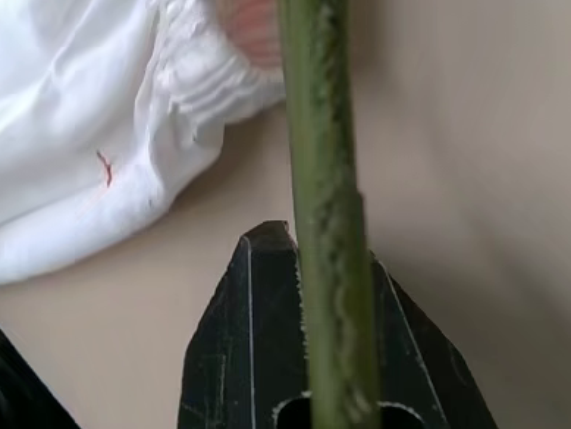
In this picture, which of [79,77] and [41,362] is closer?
[79,77]

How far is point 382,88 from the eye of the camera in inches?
4.36

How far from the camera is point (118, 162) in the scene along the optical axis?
0.14 m

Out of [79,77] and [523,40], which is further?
[79,77]

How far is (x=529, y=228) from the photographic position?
9.8cm

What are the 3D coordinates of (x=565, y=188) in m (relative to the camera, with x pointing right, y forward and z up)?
(0.045, 0.095, 0.004)

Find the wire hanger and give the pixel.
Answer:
(322,153)

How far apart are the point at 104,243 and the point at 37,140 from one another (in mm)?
33

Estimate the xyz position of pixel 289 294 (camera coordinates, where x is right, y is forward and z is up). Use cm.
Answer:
(0.0, 6.9, -0.9)

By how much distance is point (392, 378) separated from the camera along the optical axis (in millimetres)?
63

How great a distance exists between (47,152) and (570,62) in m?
0.12

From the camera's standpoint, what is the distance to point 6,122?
146mm

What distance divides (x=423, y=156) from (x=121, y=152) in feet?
0.24

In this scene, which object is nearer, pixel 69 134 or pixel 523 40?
pixel 523 40

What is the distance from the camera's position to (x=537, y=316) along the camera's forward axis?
98 millimetres

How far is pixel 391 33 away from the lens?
109 mm

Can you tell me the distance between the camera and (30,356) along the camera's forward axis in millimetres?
204

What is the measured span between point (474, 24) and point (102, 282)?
127mm
